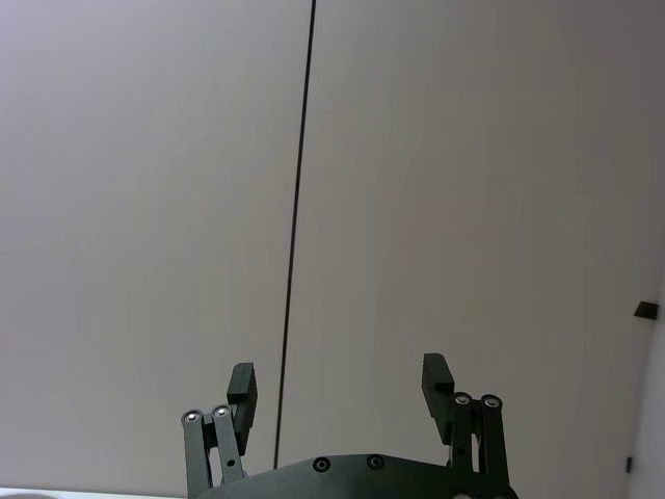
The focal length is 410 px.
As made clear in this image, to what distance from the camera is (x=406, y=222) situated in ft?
1.453

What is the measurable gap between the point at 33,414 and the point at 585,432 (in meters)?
0.626

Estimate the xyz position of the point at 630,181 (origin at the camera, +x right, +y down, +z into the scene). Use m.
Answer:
(0.325, -0.074, 0.438)

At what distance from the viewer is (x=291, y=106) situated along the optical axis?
0.432m

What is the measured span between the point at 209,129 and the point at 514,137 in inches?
12.81

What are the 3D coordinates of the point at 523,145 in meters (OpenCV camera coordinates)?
(0.207, -0.112, 0.435)

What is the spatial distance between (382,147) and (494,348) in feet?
0.836

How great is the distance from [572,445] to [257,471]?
36.3 cm

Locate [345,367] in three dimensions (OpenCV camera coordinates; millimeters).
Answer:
(18, 131, 457)

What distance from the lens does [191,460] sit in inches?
4.84

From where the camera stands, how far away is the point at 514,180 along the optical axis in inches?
17.25

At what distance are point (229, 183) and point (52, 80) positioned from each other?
21.2 centimetres

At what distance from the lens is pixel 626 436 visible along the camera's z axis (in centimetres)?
46.4

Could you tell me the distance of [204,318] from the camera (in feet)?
1.477

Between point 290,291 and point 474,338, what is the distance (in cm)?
21.1

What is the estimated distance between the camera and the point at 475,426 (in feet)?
0.451

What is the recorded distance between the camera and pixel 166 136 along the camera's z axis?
43.3cm

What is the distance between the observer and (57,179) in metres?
0.435
